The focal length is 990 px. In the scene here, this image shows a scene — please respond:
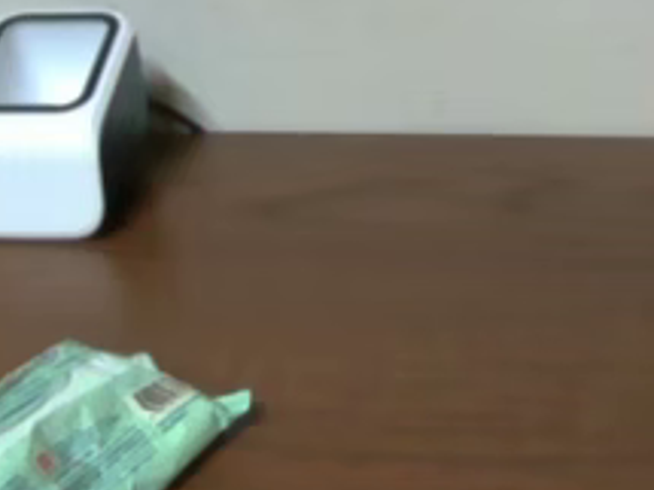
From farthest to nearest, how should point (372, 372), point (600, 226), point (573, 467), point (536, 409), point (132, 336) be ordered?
point (600, 226), point (132, 336), point (372, 372), point (536, 409), point (573, 467)

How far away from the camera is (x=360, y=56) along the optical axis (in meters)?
0.599

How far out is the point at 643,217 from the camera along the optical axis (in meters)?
0.500

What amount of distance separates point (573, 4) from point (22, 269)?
1.098 feet

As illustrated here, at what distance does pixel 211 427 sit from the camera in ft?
1.170

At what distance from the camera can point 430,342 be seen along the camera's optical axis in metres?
0.416

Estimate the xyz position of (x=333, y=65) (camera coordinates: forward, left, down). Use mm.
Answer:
(605, -5, -108)

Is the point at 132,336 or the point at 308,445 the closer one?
the point at 308,445

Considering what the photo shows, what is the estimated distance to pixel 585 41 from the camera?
57.4cm

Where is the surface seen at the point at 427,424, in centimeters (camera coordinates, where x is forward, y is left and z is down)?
(37.0, -3.9, 6.8)

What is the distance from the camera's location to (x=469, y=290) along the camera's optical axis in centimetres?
45.1

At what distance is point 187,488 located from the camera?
13.72 inches

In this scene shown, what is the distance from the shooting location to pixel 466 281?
0.457 metres

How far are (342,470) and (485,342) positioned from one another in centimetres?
9.6

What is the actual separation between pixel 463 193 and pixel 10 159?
0.765 ft

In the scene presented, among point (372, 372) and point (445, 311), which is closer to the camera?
point (372, 372)

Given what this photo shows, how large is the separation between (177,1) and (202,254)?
18.4 centimetres

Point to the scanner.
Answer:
(41, 129)

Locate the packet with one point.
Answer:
(56, 470)
